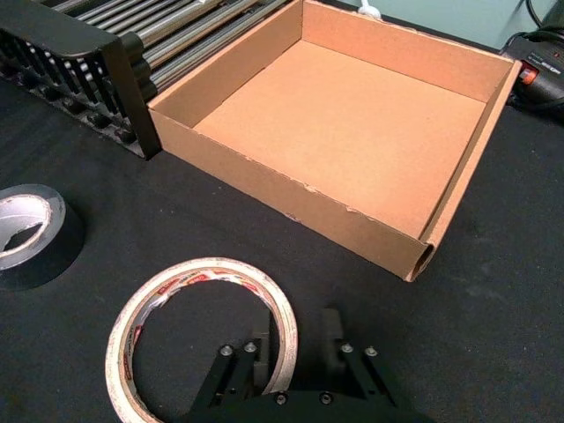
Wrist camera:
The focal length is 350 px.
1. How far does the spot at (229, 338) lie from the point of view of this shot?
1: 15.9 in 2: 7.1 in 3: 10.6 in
2
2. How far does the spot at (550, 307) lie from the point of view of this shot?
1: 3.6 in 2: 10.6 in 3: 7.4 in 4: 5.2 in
3
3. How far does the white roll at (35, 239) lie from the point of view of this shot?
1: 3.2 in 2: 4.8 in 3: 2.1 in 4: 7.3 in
4
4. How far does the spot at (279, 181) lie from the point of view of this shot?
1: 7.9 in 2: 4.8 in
1
